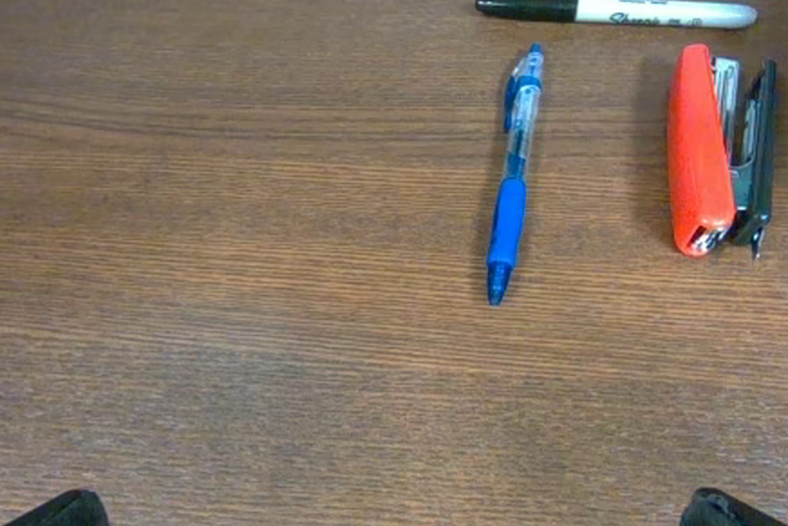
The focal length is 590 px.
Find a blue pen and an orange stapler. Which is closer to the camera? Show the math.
Blue pen: pixel (521, 94), depth ≈ 26.7 cm
Orange stapler: pixel (718, 176), depth ≈ 22.4 cm
Depths: 22.4 < 26.7
Closer: orange stapler
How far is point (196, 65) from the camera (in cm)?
30.1
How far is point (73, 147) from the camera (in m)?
0.279
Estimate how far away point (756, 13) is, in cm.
28.3
